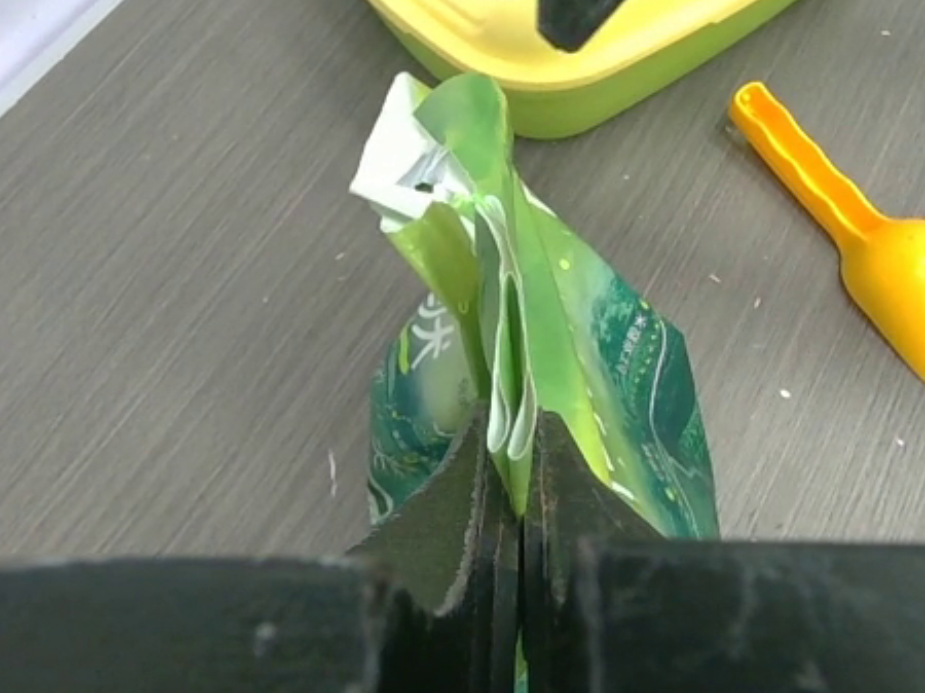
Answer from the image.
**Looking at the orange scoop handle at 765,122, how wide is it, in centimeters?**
approx. 2.7 centimeters

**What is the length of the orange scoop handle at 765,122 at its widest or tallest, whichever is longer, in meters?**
approx. 0.111 meters

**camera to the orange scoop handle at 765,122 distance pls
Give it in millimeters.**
approx. 470 millimeters

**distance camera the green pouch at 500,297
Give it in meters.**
approx. 0.142 meters

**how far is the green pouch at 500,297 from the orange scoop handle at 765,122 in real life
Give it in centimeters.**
approx. 37.5 centimeters

